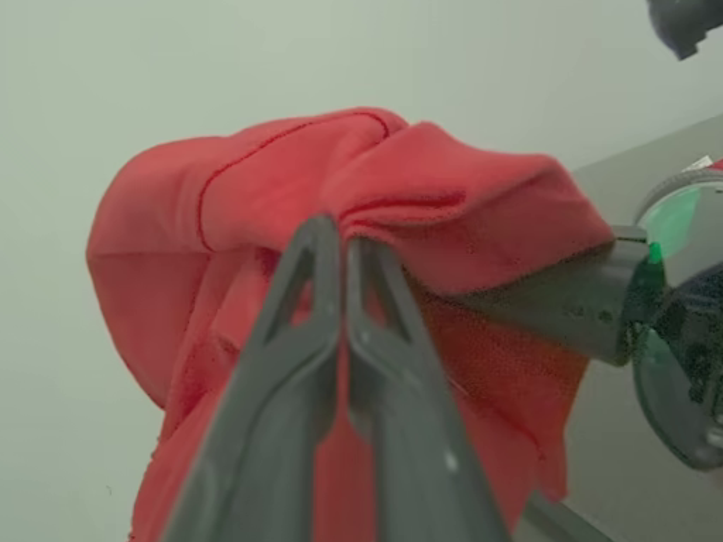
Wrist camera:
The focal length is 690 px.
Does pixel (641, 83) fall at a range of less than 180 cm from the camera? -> Yes
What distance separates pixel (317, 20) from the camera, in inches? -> 25.9 in
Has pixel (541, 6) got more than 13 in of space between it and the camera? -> Yes
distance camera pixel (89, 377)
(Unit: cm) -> 65.2 cm
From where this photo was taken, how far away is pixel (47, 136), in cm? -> 56.1 cm
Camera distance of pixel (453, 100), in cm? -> 78.0 cm
